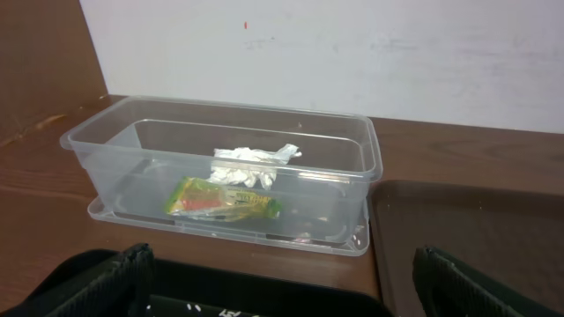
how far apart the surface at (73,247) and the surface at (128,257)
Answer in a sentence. Taking depth into account, the surface at (73,247) and the surface at (128,257) are 29.7 centimeters apart.
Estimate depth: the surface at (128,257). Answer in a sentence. The surface at (128,257) is at a depth of 7.9 centimeters.
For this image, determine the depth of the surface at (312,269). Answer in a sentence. Along the camera's viewing axis, the surface at (312,269) is 28.6 centimeters out.
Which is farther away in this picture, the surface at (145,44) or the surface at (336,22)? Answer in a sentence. Between the surface at (145,44) and the surface at (336,22), the one lying at greater depth is the surface at (145,44).
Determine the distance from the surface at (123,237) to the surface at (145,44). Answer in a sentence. As the crow flies, the surface at (123,237) to the surface at (145,44) is 46.8 centimeters.
